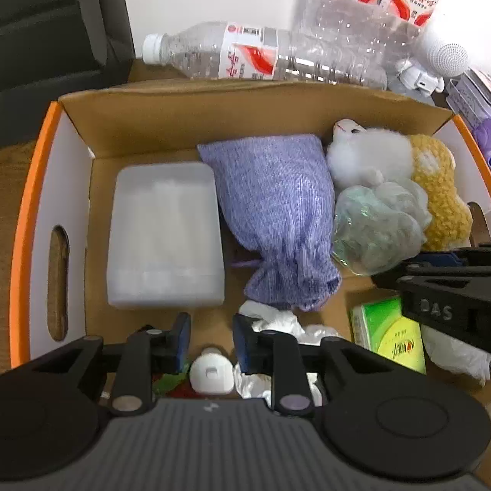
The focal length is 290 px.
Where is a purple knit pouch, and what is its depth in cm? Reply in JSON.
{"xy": [275, 207], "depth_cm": 14.9}
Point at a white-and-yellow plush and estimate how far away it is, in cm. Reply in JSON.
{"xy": [406, 172], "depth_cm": 16.4}
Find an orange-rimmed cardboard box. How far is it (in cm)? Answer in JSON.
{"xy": [33, 222], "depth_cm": 12.6}
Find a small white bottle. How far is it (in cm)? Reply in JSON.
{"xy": [212, 374], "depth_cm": 15.7}
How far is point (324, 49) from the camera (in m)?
0.19
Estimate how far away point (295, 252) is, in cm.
14.5
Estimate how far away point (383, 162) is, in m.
0.16
